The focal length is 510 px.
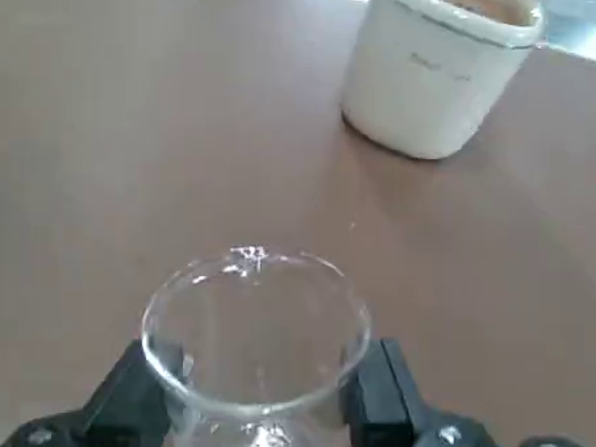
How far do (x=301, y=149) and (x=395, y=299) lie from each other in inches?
5.86

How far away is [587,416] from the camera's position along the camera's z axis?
31.2 centimetres

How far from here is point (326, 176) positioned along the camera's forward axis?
1.310ft

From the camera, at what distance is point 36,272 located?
0.28 meters

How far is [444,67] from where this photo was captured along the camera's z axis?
1.211 feet

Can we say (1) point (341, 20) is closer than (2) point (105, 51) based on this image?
No

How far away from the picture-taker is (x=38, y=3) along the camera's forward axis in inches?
18.17

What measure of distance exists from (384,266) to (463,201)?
0.381 feet

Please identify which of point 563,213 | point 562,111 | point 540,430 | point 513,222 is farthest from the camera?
point 562,111

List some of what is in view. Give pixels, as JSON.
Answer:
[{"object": "measuring cup", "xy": [255, 362]}]

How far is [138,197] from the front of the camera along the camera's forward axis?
0.34 meters

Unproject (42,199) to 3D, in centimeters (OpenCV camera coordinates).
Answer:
(-15.9, -1.5, 31.4)

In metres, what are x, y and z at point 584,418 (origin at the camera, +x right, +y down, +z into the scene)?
(0.172, 0.117, 0.310)

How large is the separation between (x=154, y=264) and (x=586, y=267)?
0.33 m

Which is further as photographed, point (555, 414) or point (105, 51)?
point (105, 51)

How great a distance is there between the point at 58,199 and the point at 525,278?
1.082ft

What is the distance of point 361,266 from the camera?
1.136 feet

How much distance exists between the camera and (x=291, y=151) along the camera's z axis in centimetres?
40.9
